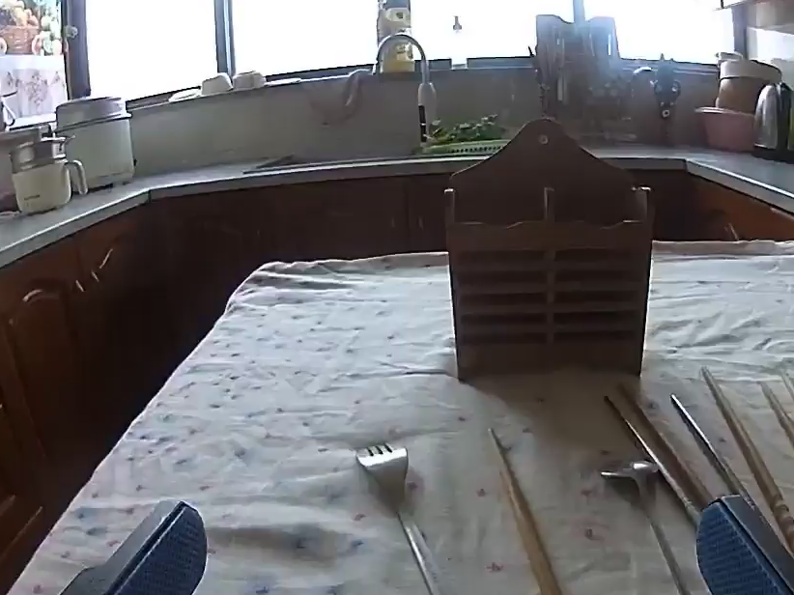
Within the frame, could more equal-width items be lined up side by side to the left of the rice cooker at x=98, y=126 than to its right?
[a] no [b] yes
a
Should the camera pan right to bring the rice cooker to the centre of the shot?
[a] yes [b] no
b
